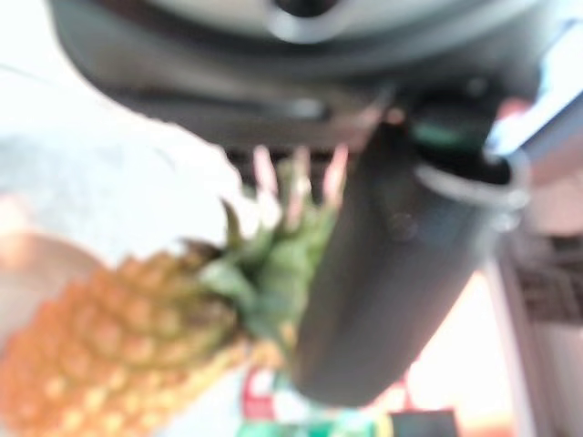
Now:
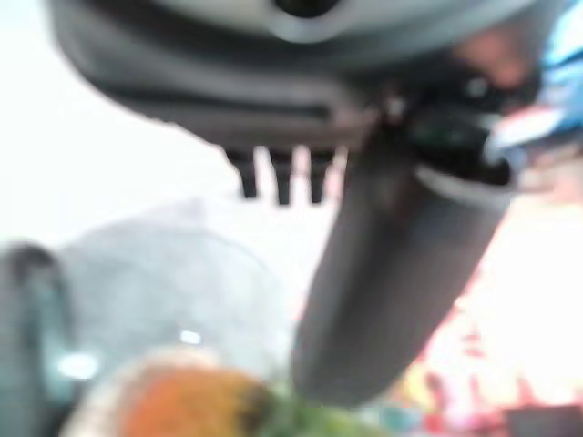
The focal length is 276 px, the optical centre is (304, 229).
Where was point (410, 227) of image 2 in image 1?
on the gripper
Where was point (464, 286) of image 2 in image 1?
on the gripper
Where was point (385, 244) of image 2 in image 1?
on the gripper
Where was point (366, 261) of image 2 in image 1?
on the gripper
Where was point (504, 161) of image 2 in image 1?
on the gripper
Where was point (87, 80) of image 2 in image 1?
on the gripper
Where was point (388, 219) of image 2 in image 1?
on the gripper
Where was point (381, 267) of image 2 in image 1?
on the gripper
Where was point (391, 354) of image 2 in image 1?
on the gripper
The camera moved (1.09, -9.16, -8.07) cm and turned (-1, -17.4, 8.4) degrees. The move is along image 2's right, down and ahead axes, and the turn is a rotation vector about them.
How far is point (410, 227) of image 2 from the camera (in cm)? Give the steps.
Same point in image 1: it moves with the camera, so can't triangulate
Depth ≈ 5.8 cm
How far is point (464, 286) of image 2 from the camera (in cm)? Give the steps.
Same point in image 1: it moves with the camera, so can't triangulate
Depth ≈ 6.9 cm
